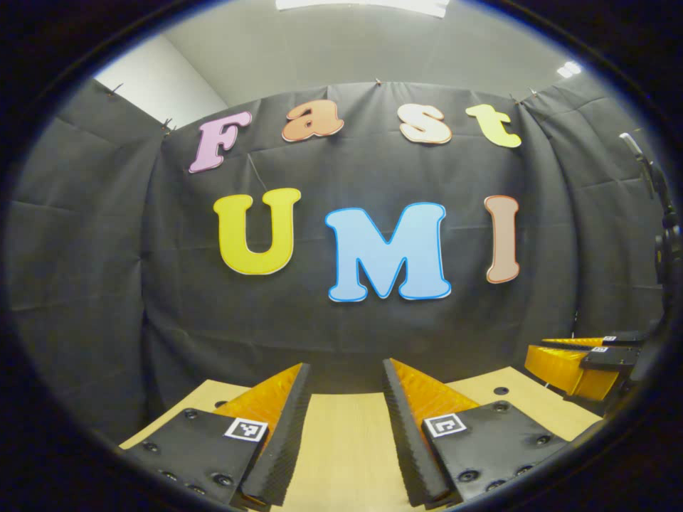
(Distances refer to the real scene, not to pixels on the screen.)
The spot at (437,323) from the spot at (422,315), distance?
6.5 centimetres

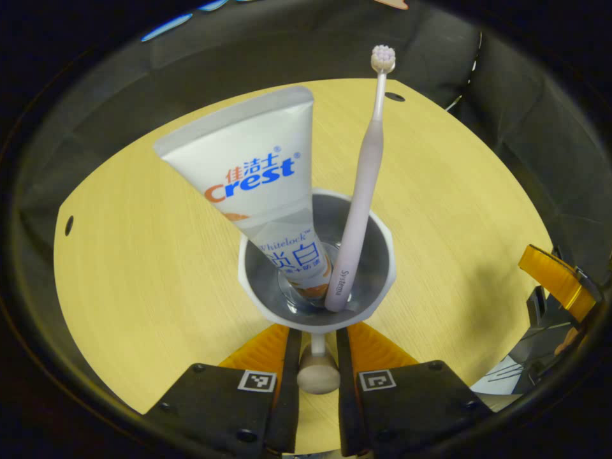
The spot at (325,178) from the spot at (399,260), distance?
15.7 centimetres

